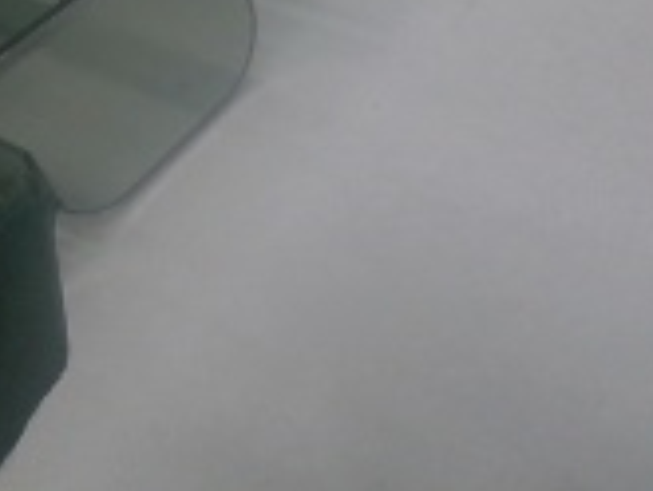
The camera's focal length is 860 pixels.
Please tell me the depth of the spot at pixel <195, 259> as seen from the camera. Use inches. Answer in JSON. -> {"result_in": 6.4}
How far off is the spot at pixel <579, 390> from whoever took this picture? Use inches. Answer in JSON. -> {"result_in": 5.3}
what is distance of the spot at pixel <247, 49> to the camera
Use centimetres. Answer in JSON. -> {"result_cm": 18.8}
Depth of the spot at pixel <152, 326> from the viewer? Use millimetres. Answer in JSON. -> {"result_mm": 155}
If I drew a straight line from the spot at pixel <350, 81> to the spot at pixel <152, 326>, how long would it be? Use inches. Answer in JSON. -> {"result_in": 2.7}
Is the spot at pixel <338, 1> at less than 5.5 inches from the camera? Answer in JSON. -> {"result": false}
